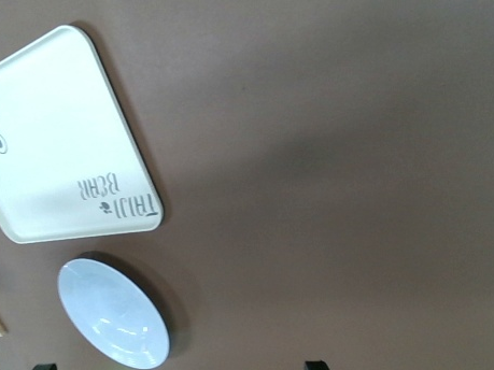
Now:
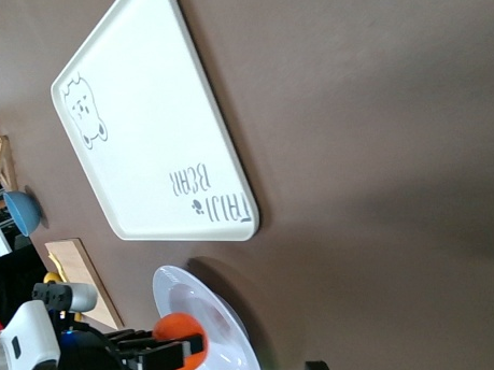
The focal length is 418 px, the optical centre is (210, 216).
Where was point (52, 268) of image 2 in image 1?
out of view
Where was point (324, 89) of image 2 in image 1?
[213, 123]
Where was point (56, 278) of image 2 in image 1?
out of view
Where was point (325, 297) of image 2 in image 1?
[215, 264]
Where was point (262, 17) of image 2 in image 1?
[168, 73]
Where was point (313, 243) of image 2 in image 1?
[205, 226]
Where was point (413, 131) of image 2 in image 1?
[269, 151]
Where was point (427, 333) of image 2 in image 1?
[282, 275]
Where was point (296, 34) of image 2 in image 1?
[194, 87]
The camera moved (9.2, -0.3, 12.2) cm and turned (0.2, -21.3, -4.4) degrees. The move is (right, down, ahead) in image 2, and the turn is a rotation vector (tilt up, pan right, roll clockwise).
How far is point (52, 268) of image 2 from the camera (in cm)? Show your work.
Same point in image 1: out of view, so can't triangulate
Depth by eye ≈ 140.6 cm
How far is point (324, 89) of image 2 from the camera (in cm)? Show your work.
Same point in image 1: (213, 123)
Lens distortion: small
With the camera's turn undone = (213, 123) rotated by (-0.2, 21.3, 4.4) degrees = (384, 124)
Disparity in x = 384 - 324 = 60 px
Pixels from centre = 384 - 210 = 174 px
Depth = (focal length · move right - pixels from centre · move ahead) / disparity = (418 · 9.2 - 174 · 12.2) / 60 = (3845.6 - 2122.8) / 60 = 1722.8 / 60 = 28.7 cm
